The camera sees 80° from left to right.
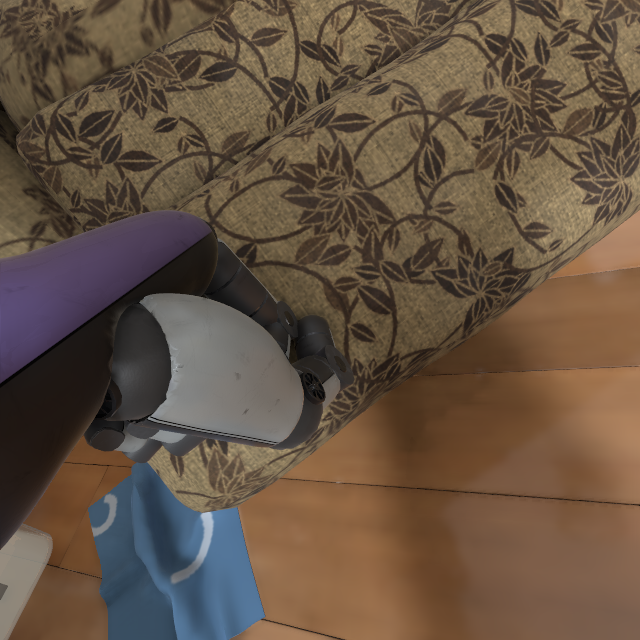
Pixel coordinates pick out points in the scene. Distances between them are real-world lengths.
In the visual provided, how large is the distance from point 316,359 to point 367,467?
0.280 m

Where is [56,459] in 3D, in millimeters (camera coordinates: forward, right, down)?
(91, -63, 33)

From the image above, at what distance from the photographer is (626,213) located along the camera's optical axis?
0.337 m

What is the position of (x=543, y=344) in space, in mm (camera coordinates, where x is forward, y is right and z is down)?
(462, 269, 30)

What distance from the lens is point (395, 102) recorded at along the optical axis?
29.4 cm

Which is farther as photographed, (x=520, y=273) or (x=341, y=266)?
(x=520, y=273)

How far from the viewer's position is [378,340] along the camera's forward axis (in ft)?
0.988

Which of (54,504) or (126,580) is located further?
(54,504)

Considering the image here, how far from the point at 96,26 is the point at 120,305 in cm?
31.7

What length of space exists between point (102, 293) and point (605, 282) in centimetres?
56.0

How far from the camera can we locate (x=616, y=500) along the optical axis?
346 mm

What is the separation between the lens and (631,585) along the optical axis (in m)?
0.310

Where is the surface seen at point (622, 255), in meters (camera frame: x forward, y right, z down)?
(0.494, 0.390, -0.083)

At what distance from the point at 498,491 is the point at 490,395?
0.107 m

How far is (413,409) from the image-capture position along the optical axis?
47.5 centimetres

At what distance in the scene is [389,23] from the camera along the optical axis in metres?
0.330

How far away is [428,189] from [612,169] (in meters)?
0.157

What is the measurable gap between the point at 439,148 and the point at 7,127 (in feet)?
1.352

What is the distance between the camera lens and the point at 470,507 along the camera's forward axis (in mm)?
387

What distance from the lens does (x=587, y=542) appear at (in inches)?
13.23

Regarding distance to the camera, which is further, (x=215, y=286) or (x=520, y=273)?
(x=520, y=273)

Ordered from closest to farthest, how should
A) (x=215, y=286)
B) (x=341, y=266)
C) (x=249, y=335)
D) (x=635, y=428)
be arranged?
(x=249, y=335), (x=215, y=286), (x=341, y=266), (x=635, y=428)

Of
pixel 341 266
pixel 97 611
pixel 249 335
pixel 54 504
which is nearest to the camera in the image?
pixel 249 335
